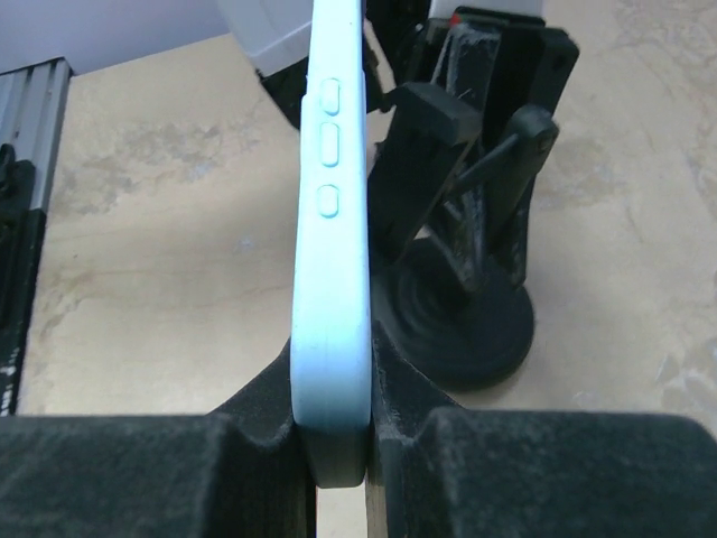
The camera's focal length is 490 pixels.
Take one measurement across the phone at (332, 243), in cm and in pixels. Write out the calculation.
Actual size ≈ 1.2 cm
Edges: (296, 243), (368, 243)
Size in the image = 368 - 296 = 72 px
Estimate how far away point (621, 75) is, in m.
0.450
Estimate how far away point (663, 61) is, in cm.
45.3
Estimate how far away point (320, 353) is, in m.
0.070
